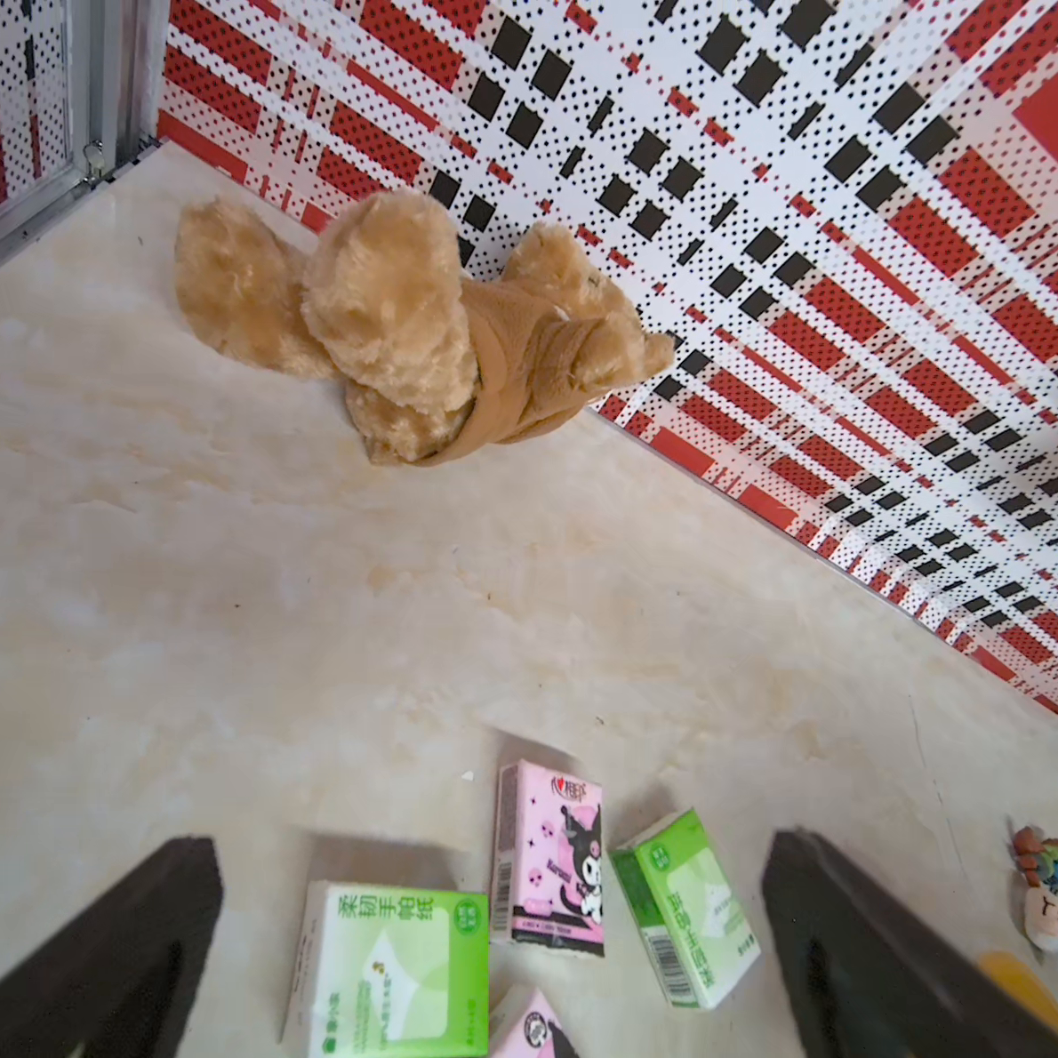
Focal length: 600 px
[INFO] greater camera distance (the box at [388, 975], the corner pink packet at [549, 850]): corner pink packet
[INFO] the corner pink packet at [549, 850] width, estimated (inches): 2.1
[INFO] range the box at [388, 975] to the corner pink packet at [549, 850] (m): 0.089
